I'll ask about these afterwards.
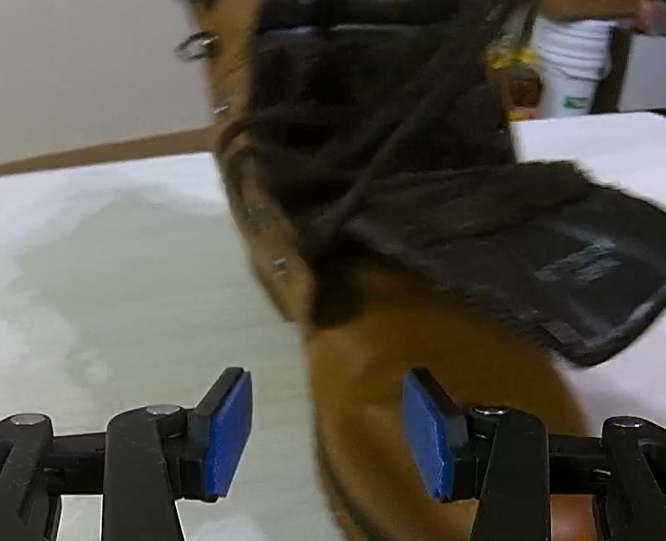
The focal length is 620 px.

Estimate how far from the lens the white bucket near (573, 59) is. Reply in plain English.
I'd say 1946 millimetres.
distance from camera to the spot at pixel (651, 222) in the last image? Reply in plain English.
It's about 164 millimetres away.
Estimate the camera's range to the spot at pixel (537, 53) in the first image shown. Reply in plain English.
1989 millimetres.
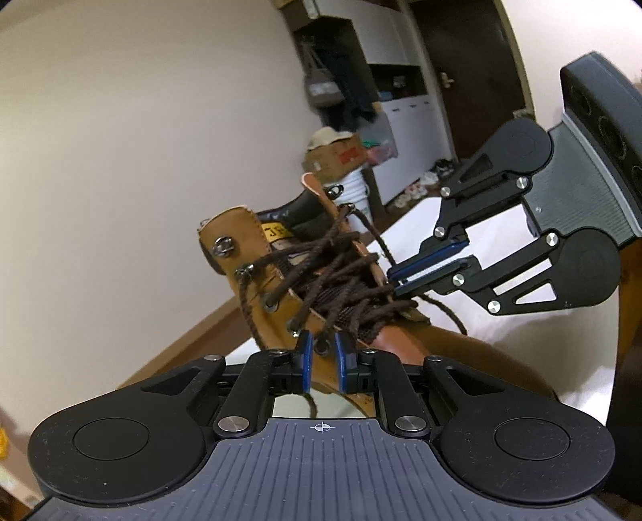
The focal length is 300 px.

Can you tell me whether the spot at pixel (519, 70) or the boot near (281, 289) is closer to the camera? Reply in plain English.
Pretty sure it's the boot near (281, 289).
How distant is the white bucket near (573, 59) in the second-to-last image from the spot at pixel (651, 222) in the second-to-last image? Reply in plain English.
About 2055 millimetres.
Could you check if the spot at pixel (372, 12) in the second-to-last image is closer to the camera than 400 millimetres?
Yes
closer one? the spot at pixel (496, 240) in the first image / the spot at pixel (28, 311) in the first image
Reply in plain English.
That's the spot at pixel (496, 240) in the first image.
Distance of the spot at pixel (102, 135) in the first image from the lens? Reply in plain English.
The camera is 1749 millimetres from the spot at pixel (102, 135) in the first image.
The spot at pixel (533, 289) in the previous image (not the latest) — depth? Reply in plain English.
The spot at pixel (533, 289) in the previous image (not the latest) sits about 151 millimetres away.
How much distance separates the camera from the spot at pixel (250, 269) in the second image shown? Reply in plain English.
About 172 millimetres from the camera.
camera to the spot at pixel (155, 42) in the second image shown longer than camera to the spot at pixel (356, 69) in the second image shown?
No
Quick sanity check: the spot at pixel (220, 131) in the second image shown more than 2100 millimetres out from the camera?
No
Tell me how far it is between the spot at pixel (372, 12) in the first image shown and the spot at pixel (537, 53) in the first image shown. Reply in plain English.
It comes to 1954 millimetres.
